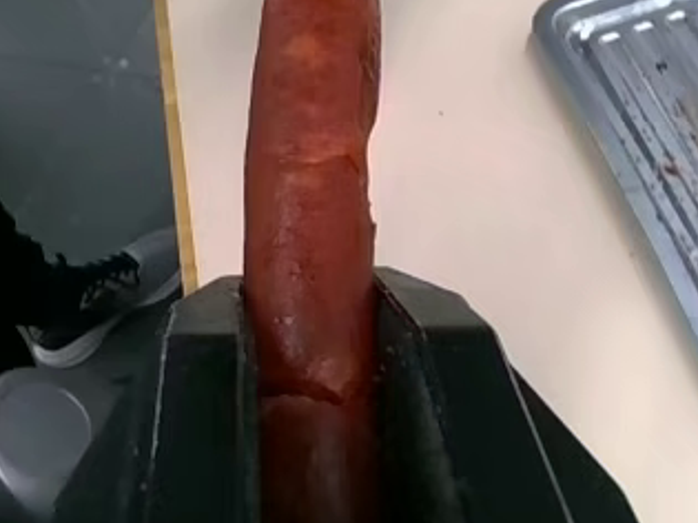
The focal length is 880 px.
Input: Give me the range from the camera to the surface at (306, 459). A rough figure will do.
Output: From where the picture was taken, the surface at (306, 459) is about 3 inches away.
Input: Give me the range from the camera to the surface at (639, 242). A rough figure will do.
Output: From where the picture was taken, the surface at (639, 242) is about 12 inches away.
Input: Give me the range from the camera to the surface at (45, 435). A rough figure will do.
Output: From where the picture was taken, the surface at (45, 435) is about 17 inches away.
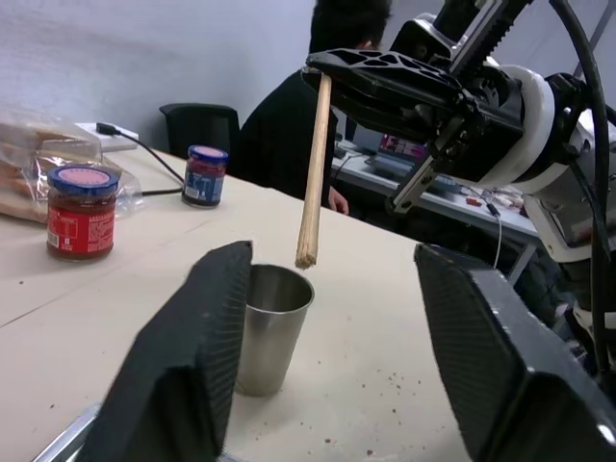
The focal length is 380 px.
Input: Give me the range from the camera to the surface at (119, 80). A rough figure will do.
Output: From where the picture was taken, the surface at (119, 80) is about 33 inches away.
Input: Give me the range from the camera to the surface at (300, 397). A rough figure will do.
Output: From where the picture was taken, the surface at (300, 397) is about 12 inches away.
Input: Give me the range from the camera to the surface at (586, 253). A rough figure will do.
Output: From where the picture was taken, the surface at (586, 253) is about 10 inches away.
